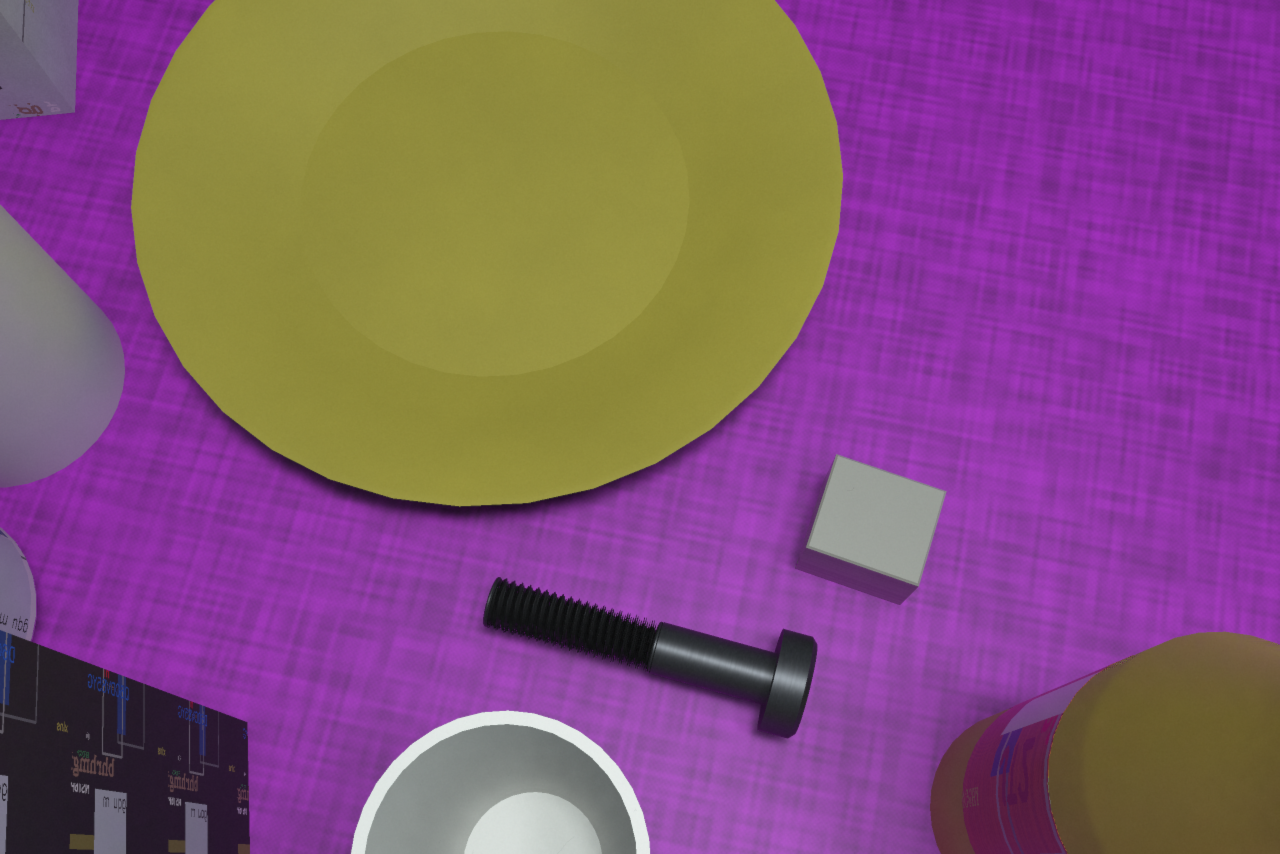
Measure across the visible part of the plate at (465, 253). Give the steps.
Actual size ~ 22.4 cm
Opposite edges: (136, 253), (832, 253)
Size in the image = 832 - 136 = 696 px
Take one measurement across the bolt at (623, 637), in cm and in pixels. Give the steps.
Actual size ~ 9.7 cm
Opposite edges: (487, 599), (809, 690)
Size in the image = sqrt((809 - 487)**2 + (690 - 599)**2) = 335 px
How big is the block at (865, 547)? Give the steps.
Actual size ~ 3.8 cm
Opposite edges: (852, 588), (891, 473)
Size in the image = sqrt((891 - 852)**2 + (588 - 473)**2) = 121 px
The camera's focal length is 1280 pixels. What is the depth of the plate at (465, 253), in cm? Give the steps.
Depth = focal length * actual size / size in the image = 1280 * 22.4 / 696 = 41.2 cm
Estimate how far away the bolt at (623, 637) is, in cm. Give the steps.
Depth = focal length * actual size / size in the image = 1280 * 9.7 / 335 = 37.1 cm
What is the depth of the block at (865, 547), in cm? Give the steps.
Depth = focal length * actual size / size in the image = 1280 * 3.8 / 121 = 40.2 cm
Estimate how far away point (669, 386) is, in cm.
40.5
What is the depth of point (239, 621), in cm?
39.6
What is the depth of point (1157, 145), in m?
0.452
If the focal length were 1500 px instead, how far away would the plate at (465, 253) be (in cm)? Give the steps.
Depth = focal length * actual size / size in the image = 1500 * 22.4 / 696 = 48.3 cm
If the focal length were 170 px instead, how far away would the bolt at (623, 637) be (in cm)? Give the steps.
Depth = focal length * actual size / size in the image = 170 * 9.7 / 335 = 4.9 cm
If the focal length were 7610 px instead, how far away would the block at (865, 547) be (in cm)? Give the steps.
Depth = focal length * actual size / size in the image = 7610 * 3.8 / 121 = 239.0 cm
